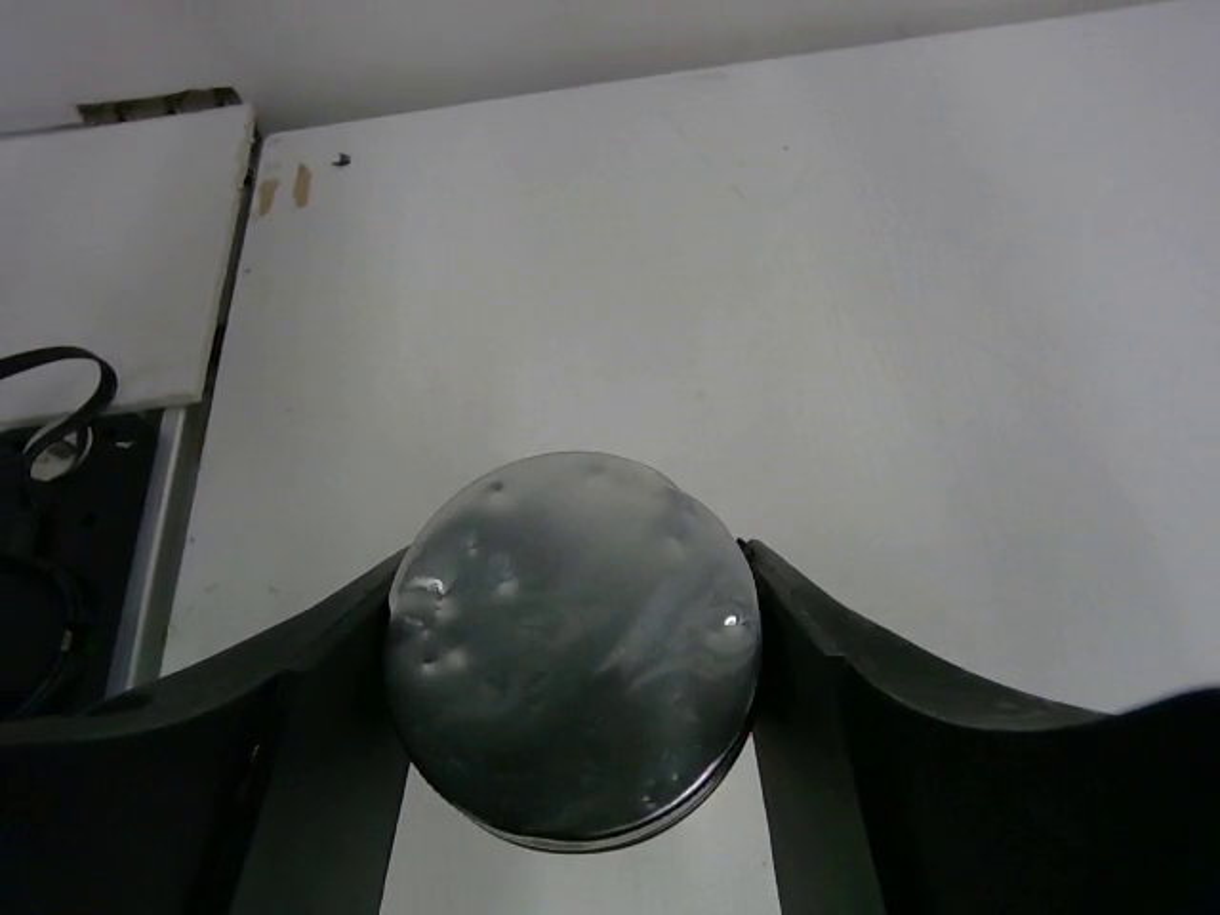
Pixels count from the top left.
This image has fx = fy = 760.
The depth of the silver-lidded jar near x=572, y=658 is 4.0 inches.
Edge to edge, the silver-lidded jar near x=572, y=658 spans 2.1 inches.
